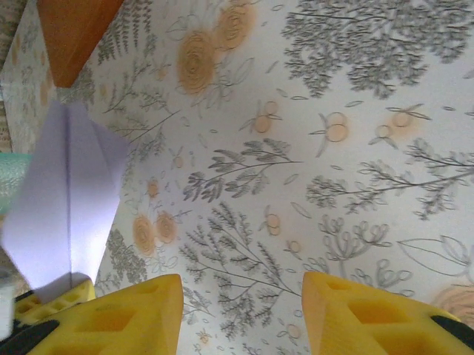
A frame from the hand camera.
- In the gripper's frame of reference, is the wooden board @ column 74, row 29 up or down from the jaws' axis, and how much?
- Up 8.6 centimetres
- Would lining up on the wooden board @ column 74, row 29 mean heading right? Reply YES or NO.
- NO
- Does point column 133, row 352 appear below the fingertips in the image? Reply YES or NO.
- YES
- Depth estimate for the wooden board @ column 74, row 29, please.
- About 30.7 centimetres
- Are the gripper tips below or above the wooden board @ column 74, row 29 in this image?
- Below
